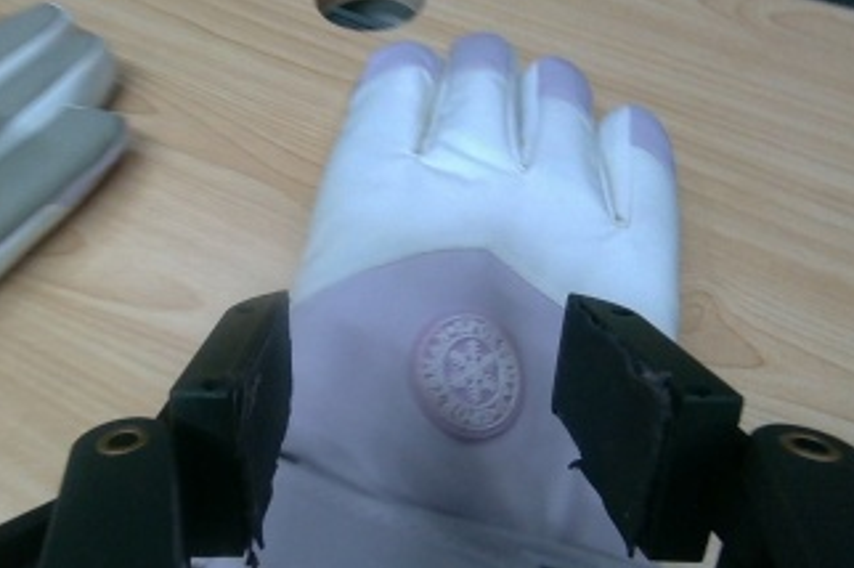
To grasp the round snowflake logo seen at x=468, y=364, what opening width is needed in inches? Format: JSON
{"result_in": 1.0}

